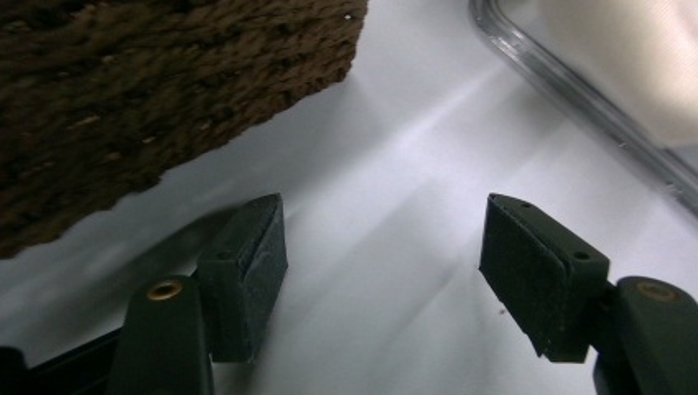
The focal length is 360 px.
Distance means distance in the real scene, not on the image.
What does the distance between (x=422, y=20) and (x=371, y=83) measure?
4.9cm

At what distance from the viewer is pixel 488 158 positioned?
137mm

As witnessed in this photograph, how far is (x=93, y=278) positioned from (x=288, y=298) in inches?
2.07

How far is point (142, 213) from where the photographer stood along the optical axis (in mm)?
105

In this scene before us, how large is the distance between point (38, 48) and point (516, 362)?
136 mm

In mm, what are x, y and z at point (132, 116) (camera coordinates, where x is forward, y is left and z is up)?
(84, 51, 19)

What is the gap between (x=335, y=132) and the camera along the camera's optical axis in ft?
0.42

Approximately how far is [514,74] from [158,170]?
149 millimetres

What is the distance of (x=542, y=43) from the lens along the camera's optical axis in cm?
17.1

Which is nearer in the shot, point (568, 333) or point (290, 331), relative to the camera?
point (568, 333)

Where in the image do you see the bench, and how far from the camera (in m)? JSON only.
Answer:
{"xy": [395, 165], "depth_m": 0.128}

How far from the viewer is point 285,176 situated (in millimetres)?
118

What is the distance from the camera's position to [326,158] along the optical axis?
124 millimetres

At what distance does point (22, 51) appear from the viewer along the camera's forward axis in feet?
0.20

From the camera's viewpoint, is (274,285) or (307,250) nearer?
(274,285)

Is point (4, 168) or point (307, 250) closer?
point (4, 168)

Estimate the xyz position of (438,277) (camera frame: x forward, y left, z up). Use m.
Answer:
(0.113, -0.028, -0.025)

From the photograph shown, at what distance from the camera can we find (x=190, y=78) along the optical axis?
0.09 metres
